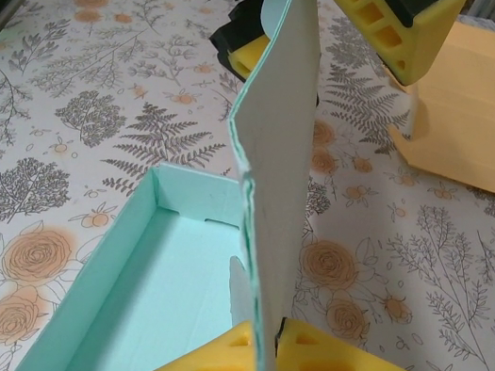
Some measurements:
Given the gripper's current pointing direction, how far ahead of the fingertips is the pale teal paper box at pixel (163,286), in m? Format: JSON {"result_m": 0.116}
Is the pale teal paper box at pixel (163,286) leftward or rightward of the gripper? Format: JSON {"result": "left"}
